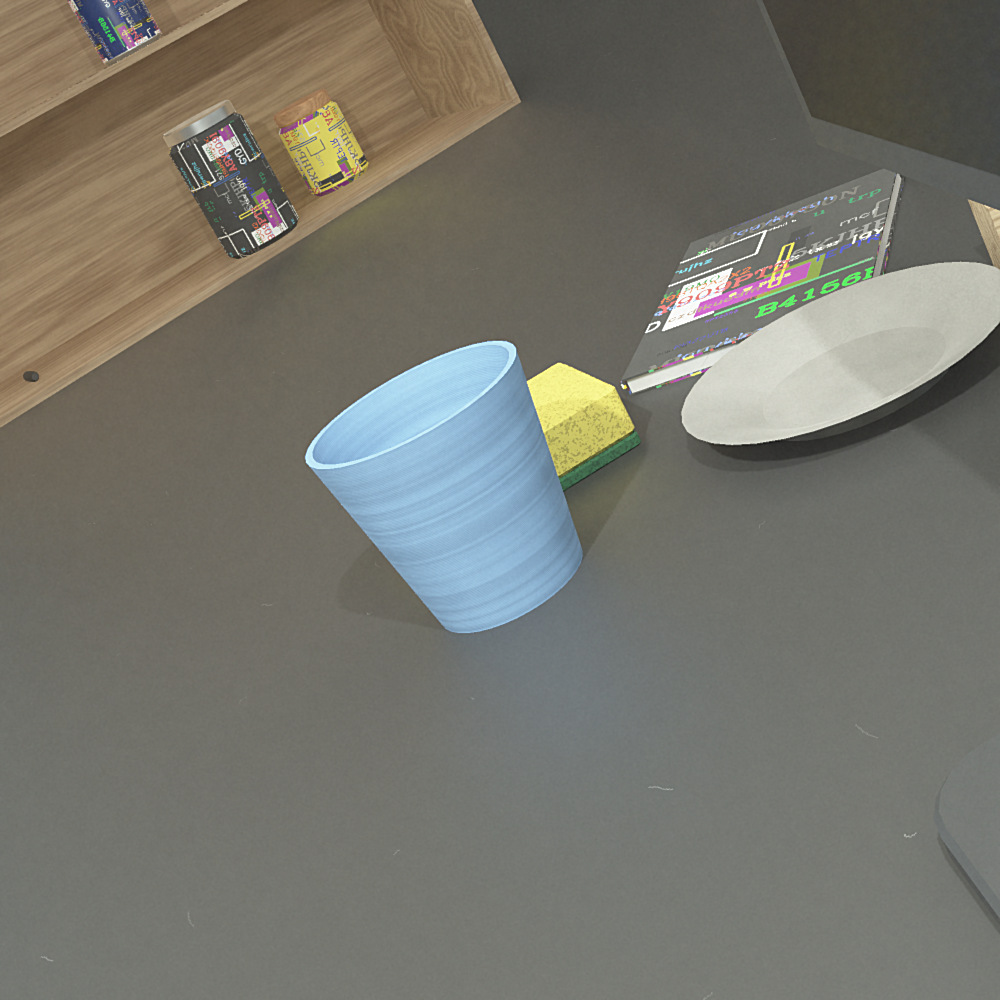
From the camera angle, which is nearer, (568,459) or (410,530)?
(410,530)

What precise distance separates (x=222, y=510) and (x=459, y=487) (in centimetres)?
37.6

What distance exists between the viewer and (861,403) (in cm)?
61.6

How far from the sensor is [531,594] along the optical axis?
23.73 inches

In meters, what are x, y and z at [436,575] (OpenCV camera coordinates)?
(-0.024, 0.029, 0.598)

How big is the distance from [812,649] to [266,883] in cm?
19.4

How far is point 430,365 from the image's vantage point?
644 millimetres

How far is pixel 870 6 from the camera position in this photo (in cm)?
38.6

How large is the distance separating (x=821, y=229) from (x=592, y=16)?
4.618 ft

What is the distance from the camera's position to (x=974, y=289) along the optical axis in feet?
2.088

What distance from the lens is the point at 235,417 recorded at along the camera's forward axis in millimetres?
1105

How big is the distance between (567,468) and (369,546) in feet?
0.378

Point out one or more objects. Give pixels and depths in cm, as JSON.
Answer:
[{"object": "cup", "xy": [456, 486], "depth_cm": 57.5}]

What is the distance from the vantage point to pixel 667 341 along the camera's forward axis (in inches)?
30.45

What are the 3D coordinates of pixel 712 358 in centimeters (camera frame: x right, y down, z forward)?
(9.9, -6.6, 73.9)

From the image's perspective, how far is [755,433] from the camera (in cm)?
61.8

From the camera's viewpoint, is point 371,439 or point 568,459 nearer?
point 371,439

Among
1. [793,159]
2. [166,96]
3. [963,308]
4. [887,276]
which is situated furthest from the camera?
[166,96]
